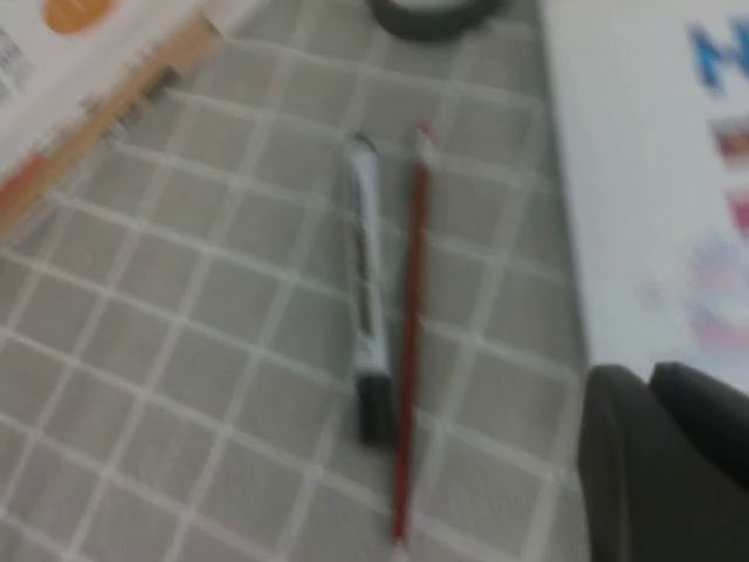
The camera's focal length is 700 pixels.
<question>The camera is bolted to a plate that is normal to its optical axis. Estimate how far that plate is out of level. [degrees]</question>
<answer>26</answer>
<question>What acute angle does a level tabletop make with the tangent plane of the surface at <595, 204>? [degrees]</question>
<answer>3</answer>
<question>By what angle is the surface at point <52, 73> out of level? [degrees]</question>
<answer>15</answer>
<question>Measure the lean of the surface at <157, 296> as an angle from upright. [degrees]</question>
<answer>90</answer>
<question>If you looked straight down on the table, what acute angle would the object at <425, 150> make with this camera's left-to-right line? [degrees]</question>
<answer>85</answer>
